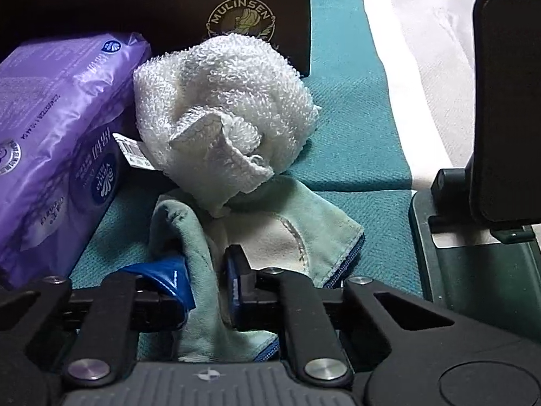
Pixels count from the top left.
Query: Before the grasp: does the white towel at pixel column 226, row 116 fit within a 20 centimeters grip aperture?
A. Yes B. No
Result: A.
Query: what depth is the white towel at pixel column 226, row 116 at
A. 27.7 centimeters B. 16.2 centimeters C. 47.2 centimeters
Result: B.
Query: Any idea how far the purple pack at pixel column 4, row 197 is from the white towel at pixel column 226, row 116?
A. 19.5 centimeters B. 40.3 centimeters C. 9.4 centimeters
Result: C.
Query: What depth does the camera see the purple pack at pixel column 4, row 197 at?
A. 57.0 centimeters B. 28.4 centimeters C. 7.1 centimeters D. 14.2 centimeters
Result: D.
